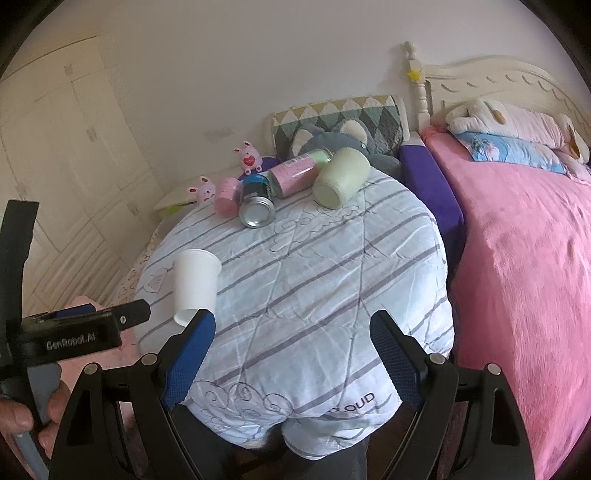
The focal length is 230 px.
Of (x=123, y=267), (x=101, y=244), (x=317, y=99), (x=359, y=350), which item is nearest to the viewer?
(x=359, y=350)

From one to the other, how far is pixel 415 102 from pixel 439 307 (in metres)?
1.173

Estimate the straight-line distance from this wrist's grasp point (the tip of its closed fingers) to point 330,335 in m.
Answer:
0.104

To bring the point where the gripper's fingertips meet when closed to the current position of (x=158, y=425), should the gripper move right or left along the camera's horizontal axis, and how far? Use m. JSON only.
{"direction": "left", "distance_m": 0.039}

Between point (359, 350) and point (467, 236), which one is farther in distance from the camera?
point (467, 236)

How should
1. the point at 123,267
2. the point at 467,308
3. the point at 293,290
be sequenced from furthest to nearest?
the point at 123,267 → the point at 467,308 → the point at 293,290

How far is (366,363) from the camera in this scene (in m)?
0.190

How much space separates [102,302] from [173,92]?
1765mm

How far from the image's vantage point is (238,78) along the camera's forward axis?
108.1 cm

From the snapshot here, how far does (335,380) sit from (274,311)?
10.7 cm

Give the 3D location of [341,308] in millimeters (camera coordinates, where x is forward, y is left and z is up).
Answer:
(235, -53, -59)

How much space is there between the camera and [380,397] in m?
0.188

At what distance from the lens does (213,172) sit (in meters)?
1.682

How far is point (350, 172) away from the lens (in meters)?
0.357

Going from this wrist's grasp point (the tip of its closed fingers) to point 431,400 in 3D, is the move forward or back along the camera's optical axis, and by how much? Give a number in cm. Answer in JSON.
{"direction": "back", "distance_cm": 7.9}

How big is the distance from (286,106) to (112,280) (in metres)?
1.897

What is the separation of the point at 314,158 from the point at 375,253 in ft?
0.826

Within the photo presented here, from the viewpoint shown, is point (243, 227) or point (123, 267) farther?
point (123, 267)

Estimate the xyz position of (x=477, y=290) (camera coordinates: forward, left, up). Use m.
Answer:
(0.412, -0.451, -0.089)

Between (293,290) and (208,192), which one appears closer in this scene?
(293,290)

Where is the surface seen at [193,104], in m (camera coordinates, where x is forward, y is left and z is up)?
(1.279, 0.707, 1.077)

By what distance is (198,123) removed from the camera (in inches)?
54.61

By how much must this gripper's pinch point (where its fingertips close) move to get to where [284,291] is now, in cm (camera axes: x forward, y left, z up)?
(14.8, 0.9, -1.0)

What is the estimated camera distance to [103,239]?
142.9cm

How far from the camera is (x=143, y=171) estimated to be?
1.762 m

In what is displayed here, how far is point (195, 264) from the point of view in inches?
10.94

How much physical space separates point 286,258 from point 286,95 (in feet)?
3.971
